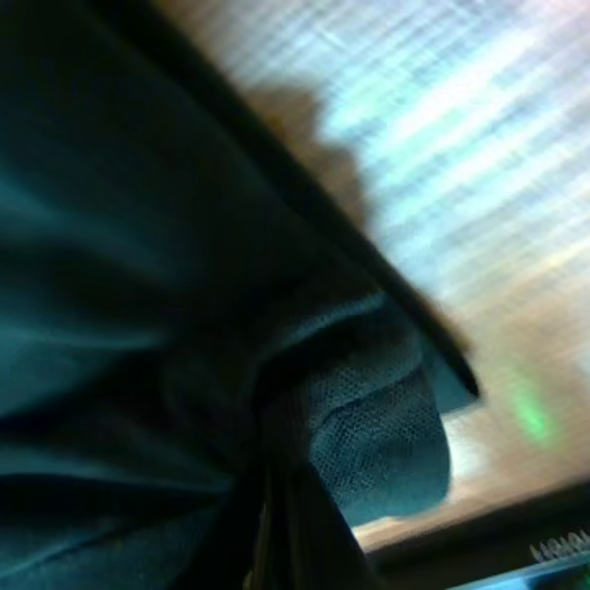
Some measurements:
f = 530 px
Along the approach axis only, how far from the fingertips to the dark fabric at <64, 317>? Around 3.6 cm
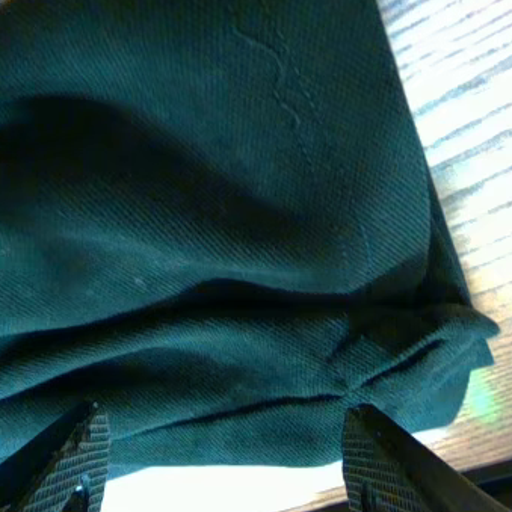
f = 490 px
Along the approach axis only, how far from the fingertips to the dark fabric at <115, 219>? Around 1.4 cm
